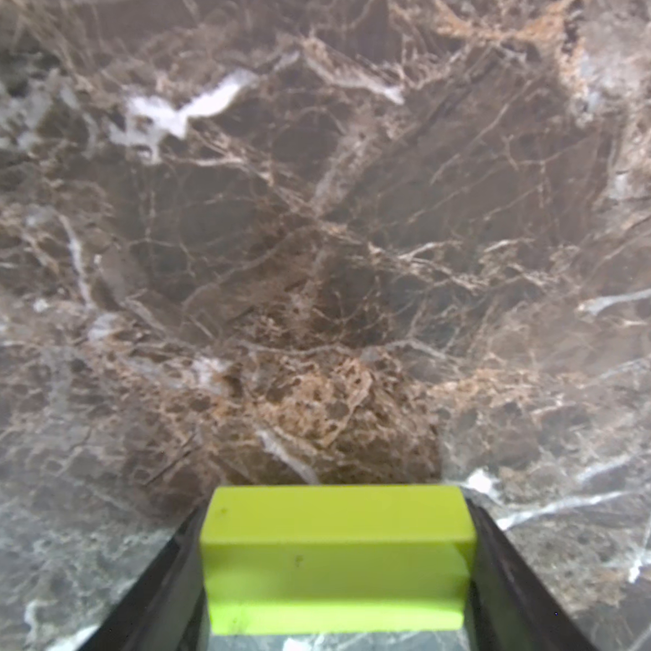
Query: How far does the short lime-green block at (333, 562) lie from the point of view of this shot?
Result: 3.2 inches
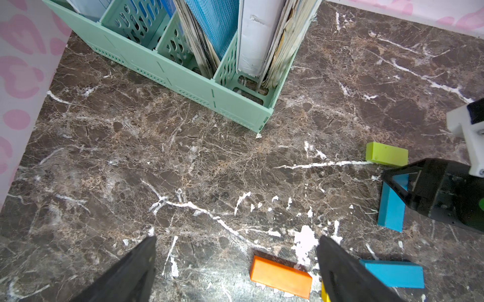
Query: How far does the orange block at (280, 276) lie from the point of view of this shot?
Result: 9.9 inches
